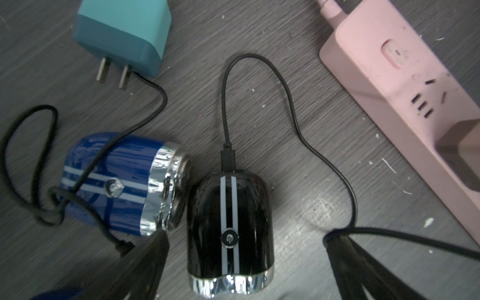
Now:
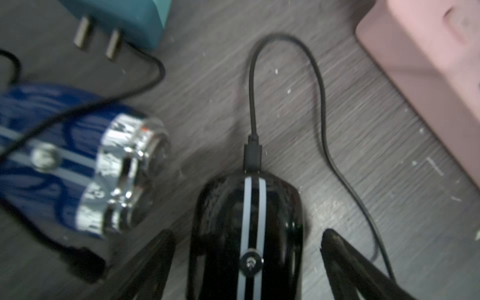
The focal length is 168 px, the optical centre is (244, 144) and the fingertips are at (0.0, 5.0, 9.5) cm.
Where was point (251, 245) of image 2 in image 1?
[228, 226]
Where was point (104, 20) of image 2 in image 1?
[116, 59]
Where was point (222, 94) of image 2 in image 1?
[209, 109]
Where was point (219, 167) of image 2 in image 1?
[207, 168]
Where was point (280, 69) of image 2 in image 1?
[256, 88]
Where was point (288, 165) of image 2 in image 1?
[264, 165]
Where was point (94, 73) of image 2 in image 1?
[110, 98]
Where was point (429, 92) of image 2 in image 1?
[376, 106]
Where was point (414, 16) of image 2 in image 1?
[357, 48]
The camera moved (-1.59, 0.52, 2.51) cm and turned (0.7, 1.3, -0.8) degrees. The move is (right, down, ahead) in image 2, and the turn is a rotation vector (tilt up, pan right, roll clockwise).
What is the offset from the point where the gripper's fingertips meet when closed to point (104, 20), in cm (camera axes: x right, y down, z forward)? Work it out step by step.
Same point in image 1: (116, 59)
Lens distortion: small
Without the rotation = (116, 59) rotated by (-0.7, -1.3, 0.8) degrees = (112, 58)
Parallax in y = 58 - 20 = 38 px
Pixels from centre = 58 - 144 = -86 px
Depth = (focal length * move down - pixels from centre * move ahead) / parallax = (168 * 0.52 - (-86) * 2.51) / 38 = (87.36 - (-215.86)) / 38 = 303.22 / 38 = 8.0 cm
Right of the camera: about -6.7 cm
Down from the camera: about -5.5 cm
From the fingertips = (right, down, depth) - fingertips = (-6.7, -5.5, 8.0) - (0.0, 5.0, 9.5) = (-6.7, -10.5, -1.5) cm
Is that point where the fingertips would close? no
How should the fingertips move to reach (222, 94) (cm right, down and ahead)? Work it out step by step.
Same point in image 1: (209, 109)
Lens distortion: small
Without the rotation = (209, 109) rotated by (-0.7, -1.3, 0.8) degrees = (206, 110)
Parallax in x = 206 - 222 = -16 px
Pixels from centre = 206 - 244 = -38 px
Depth = (focal length * move right - pixels from centre * move ahead) / parallax = (168 * (-1.59) - (-38) * 2.51) / (-16) = (-267.12 - (-95.38)) / (-16) = -171.74 / (-16) = 10.7 cm
Right of the camera: about -1.4 cm
Down from the camera: about -3.0 cm
From the fingertips = (right, down, depth) - fingertips = (-1.4, -3.0, 10.7) - (0.0, 5.0, 9.5) = (-1.4, -8.0, 1.2) cm
Is that point where the fingertips would close? no
